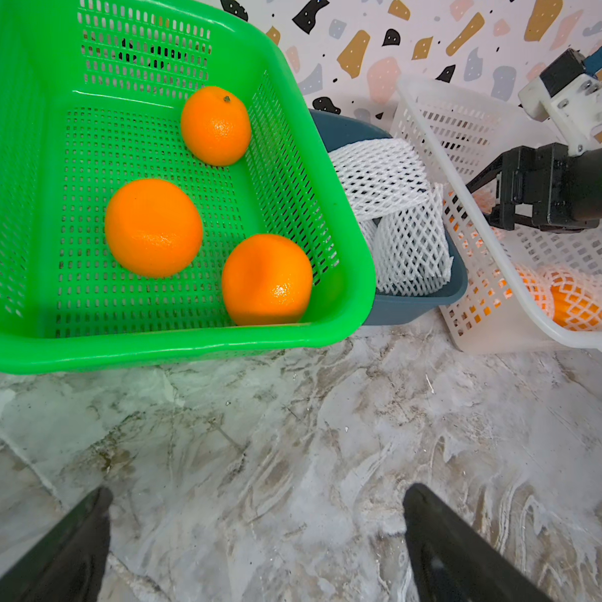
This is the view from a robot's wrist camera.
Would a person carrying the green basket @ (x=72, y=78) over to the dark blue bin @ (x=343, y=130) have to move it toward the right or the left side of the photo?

Right

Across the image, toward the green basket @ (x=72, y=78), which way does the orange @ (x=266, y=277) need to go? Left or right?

Left

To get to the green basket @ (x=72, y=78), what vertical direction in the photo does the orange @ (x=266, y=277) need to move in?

Up

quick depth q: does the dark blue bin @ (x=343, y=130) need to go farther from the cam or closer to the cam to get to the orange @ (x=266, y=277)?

Closer

